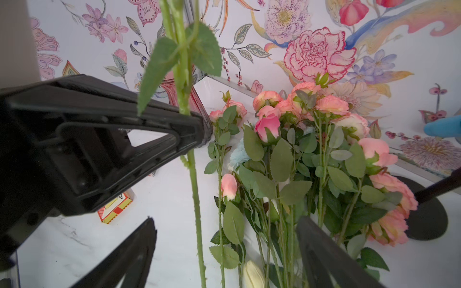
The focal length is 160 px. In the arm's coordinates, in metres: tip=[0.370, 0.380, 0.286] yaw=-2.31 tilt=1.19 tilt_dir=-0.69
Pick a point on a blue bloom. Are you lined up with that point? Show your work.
Blue bloom: pixel (381, 64)
Going straight down, the gripper lands at: (243, 270)
Error right in the image: about 0.298 m
Error up in the image: about 0.286 m
Image right, in the arm's axes = (cos(yaw), sin(yaw)) = (cos(-2.31), sin(-2.31)) = (-0.674, -0.739)
Image up, in the arm's axes = (-sin(yaw), cos(yaw)) = (0.739, -0.674)
Move = error right * image right + error up * image up = 0.298 * (-0.674, -0.739) + 0.286 * (0.739, -0.674) = (0.011, -0.413) m
Target = tip + move = (0.370, 0.380) + (0.011, -0.413) = (0.381, -0.033) m
Length of the move = sqrt(0.011^2 + (-0.413)^2) = 0.413 m
Lined up (within 0.02 m)? 0.413 >= 0.02, so no
